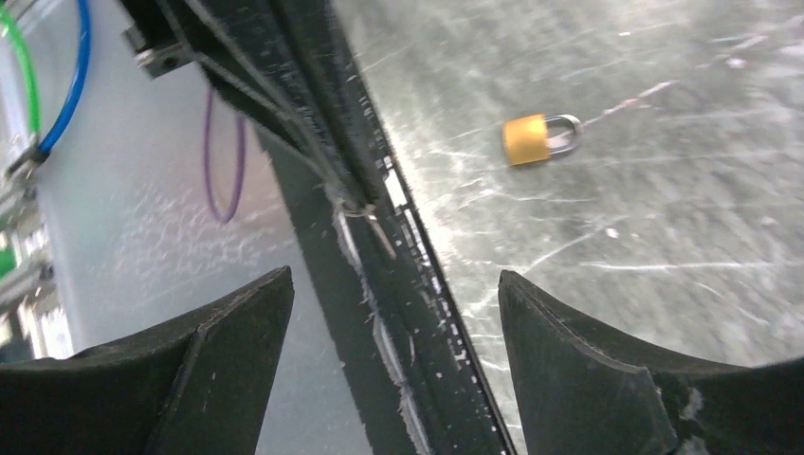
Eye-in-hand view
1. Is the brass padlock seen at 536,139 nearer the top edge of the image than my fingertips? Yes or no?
Yes
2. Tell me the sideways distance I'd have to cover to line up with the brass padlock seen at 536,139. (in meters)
Right: 0.103 m
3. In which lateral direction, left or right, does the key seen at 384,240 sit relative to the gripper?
Left
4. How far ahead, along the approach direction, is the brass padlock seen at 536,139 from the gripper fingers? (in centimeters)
17.4 cm
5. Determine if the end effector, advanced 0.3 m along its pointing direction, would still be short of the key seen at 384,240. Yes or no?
No
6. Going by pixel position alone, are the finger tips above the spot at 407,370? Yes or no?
Yes
